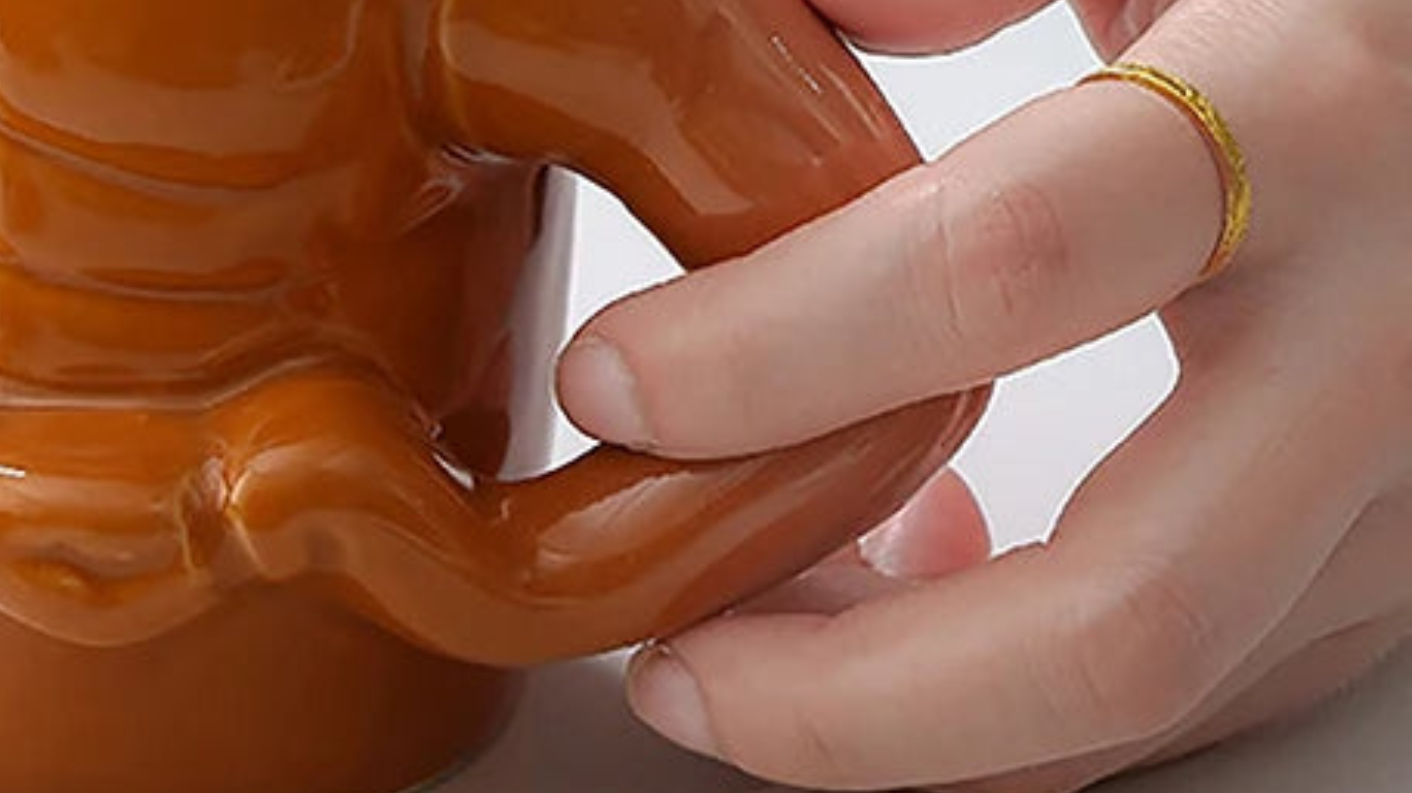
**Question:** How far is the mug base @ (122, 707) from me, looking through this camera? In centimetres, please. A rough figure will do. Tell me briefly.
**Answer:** Looks like 53 centimetres.

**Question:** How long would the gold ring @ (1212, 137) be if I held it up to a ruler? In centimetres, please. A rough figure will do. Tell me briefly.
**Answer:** 2 centimetres end to end.

